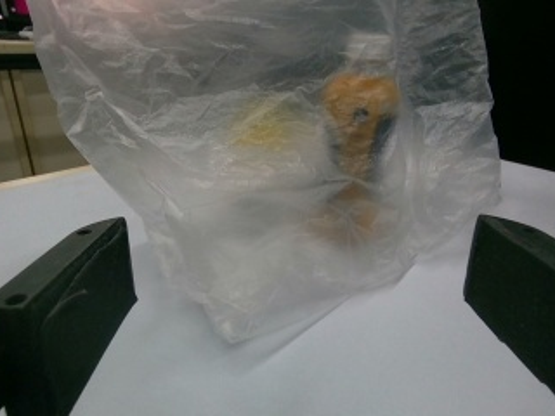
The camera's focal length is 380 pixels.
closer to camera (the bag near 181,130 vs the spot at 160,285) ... The bag near 181,130.
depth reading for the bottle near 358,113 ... 28 cm.
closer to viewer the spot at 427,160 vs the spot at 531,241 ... The spot at 531,241.
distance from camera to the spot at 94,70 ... 21 cm.
